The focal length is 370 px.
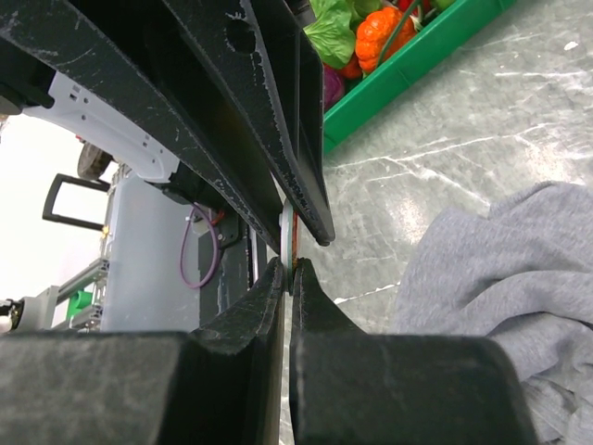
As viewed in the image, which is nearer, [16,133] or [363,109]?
[363,109]

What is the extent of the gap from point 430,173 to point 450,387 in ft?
1.36

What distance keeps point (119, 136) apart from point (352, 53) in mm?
316

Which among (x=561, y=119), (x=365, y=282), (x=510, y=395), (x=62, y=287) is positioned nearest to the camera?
(x=510, y=395)

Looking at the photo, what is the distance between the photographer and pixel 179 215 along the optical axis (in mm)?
758

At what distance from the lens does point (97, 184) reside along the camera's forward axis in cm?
138.8

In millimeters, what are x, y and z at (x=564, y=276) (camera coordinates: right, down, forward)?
(183, 39, 253)

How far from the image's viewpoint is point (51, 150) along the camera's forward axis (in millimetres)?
2201

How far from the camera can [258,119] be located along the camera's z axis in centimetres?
11.2

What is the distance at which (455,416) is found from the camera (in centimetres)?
2.9

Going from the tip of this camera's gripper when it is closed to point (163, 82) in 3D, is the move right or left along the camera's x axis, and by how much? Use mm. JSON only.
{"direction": "left", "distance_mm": 36}

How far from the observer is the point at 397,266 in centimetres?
40.8

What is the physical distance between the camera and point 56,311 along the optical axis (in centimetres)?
102.5

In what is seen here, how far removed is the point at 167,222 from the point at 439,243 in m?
0.62

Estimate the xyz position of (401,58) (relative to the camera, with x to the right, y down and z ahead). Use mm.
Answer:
(114, -189, 423)

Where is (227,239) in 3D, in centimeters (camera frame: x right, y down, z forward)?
(-12.8, 3.2, 61.5)

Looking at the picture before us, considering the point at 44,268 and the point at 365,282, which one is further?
the point at 44,268

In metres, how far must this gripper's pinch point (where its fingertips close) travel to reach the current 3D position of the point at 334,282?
0.32

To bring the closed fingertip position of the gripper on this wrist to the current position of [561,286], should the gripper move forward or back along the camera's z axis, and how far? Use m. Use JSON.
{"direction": "forward", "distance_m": 0.099}

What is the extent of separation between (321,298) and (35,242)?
2356 mm

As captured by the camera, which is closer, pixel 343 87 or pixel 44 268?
pixel 343 87

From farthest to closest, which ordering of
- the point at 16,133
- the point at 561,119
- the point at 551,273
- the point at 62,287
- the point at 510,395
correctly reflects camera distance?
1. the point at 16,133
2. the point at 62,287
3. the point at 561,119
4. the point at 551,273
5. the point at 510,395

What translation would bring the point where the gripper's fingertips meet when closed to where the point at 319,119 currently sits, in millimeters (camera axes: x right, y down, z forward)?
(12, -61, 5)

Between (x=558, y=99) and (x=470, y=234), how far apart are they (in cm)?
17.5

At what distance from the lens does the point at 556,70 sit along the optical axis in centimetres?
36.1

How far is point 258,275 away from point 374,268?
0.658ft

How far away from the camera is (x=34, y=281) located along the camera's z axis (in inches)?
73.79
